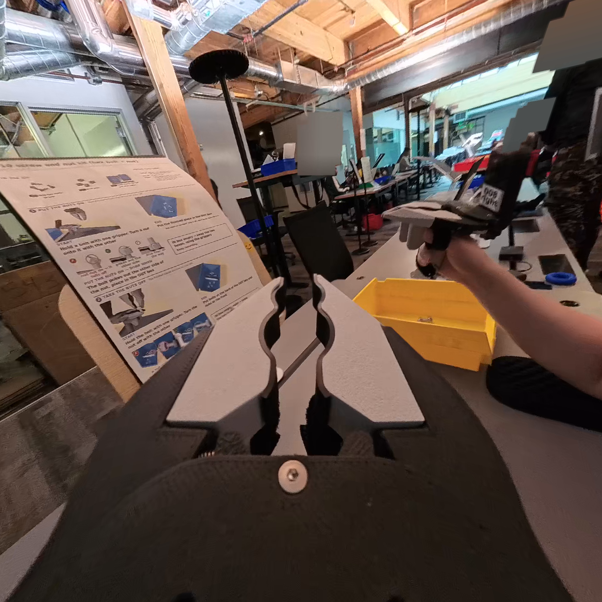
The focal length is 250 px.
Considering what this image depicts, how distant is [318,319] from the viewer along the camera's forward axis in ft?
0.347

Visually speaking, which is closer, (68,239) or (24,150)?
(68,239)

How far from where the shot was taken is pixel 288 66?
418.7 cm

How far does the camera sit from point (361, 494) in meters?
0.047

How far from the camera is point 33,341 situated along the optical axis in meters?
1.946

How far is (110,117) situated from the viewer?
3.327 meters

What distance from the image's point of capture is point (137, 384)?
0.356 m

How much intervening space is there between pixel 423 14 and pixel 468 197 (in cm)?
548.1

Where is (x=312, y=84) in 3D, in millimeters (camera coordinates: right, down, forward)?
(214, -4038, 4718)

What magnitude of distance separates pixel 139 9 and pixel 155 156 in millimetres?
2724

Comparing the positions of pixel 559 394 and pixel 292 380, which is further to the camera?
pixel 292 380

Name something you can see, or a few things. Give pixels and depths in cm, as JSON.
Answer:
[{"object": "forearm", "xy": [534, 329], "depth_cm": 40.0}]

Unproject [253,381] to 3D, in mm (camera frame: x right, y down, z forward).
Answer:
(-14, 24, 75)

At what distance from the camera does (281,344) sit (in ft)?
2.338

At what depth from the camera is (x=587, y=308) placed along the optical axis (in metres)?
0.596

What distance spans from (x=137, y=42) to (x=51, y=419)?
3.516 m

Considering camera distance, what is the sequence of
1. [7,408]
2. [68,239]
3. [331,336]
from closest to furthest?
[331,336] < [68,239] < [7,408]

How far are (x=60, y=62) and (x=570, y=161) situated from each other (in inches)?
169.72
